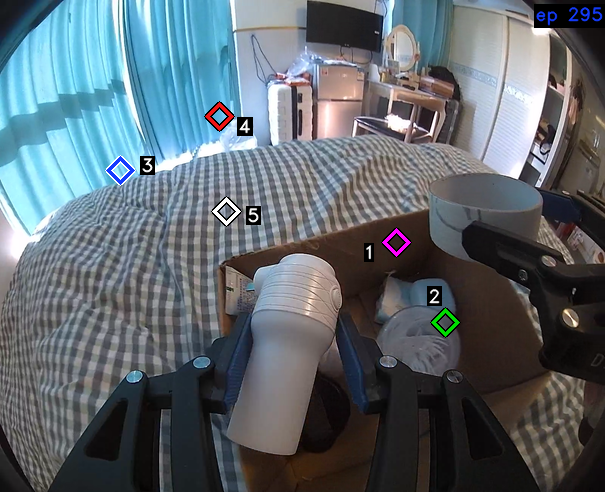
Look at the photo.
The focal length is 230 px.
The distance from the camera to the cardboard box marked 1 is 200 millimeters.
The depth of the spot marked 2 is 135 millimeters.
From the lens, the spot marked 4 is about 1769 millimeters away.
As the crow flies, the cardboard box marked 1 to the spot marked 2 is 89 millimeters.
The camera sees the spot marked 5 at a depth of 336 millimeters.
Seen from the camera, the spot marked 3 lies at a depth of 1175 millimeters.
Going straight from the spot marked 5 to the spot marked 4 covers 1981 millimeters.
